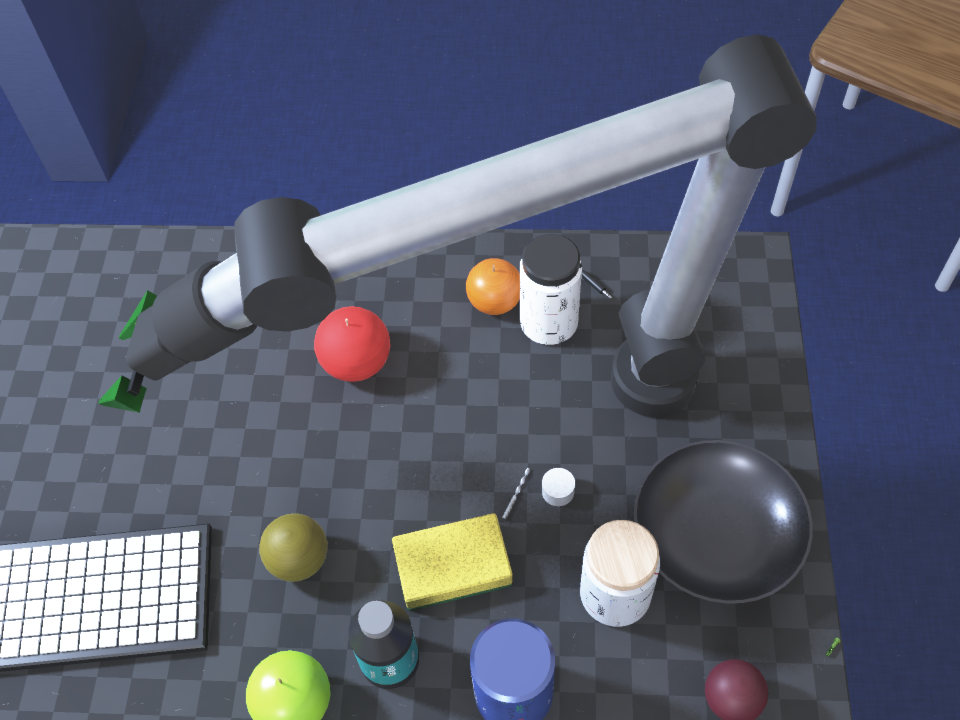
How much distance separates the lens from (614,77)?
272.8cm

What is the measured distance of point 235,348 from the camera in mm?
1283

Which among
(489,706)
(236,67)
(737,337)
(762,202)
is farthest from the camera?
(236,67)

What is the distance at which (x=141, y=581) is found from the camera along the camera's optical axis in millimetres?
1123

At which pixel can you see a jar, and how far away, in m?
[550, 289], 1.177 m

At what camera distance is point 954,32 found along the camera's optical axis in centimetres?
212.1

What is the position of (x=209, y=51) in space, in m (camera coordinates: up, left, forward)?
(0.774, 0.679, 2.825)

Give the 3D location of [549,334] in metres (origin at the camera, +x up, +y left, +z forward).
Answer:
(0.028, -0.077, 1.246)

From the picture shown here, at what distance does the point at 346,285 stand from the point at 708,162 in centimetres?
52.9

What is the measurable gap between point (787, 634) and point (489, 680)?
1.031ft

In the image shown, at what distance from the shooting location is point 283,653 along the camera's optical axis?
3.395ft

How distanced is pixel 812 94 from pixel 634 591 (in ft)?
4.758

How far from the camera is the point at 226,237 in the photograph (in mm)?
1368

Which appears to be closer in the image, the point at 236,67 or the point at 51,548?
the point at 51,548

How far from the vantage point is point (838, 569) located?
205.2 centimetres

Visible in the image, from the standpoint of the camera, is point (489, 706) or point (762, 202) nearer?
point (489, 706)

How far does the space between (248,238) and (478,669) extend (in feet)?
1.363

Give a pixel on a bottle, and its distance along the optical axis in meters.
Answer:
[384,644], 0.992 meters

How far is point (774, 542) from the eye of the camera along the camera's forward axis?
112.8 centimetres
